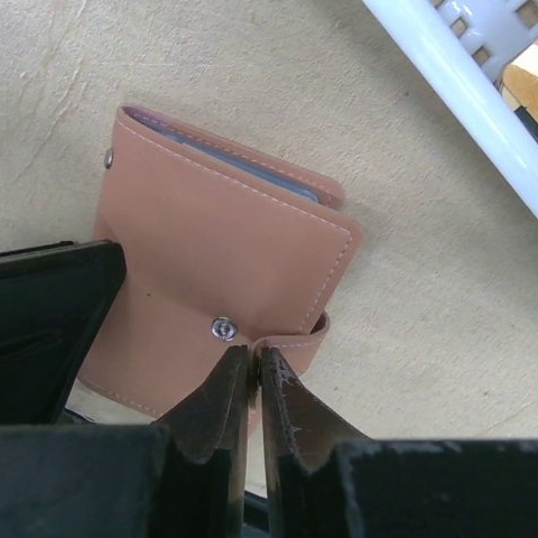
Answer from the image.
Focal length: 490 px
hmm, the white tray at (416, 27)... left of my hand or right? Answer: Easy: right.
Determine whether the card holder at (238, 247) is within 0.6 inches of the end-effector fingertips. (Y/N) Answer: N.
